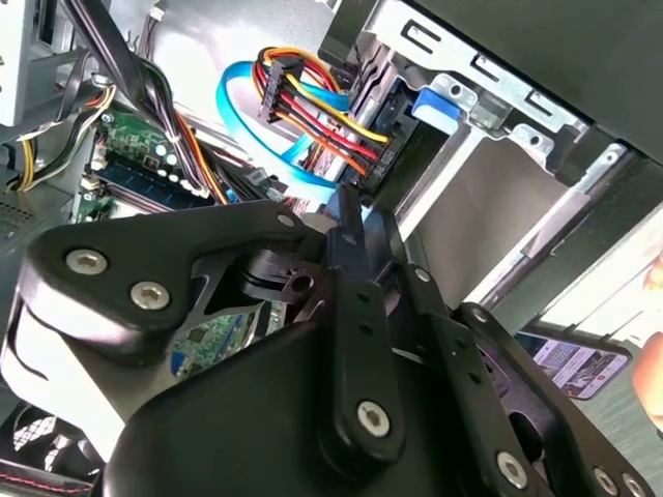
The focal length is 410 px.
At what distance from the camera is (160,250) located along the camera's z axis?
0.081 meters

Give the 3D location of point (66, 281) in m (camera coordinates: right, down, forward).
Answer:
(-0.043, 0.006, 0.066)

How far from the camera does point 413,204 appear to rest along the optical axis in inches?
6.69

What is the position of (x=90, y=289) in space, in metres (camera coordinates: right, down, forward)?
(-0.039, 0.007, 0.067)

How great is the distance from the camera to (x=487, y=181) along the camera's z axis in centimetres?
24.8

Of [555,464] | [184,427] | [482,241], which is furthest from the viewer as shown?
[482,241]

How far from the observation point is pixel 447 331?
96 millimetres

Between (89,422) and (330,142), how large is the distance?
11.7cm

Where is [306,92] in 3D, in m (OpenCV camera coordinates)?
(-0.009, -0.056, 0.150)

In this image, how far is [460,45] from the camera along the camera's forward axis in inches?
4.82

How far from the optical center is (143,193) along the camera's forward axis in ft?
0.963

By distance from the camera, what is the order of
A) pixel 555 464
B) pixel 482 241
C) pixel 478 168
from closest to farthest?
pixel 555 464, pixel 482 241, pixel 478 168

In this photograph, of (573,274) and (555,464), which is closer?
(555,464)

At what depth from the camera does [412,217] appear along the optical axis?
0.172 metres

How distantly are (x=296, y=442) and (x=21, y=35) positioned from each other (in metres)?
0.155

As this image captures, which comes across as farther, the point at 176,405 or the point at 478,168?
the point at 478,168

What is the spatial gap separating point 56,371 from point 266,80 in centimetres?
12.1

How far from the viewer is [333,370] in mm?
72

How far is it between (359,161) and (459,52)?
2.01 inches

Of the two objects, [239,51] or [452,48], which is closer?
[452,48]

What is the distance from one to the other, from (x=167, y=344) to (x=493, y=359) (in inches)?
3.21

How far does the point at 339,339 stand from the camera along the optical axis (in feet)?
0.256

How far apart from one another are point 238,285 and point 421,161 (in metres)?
0.091
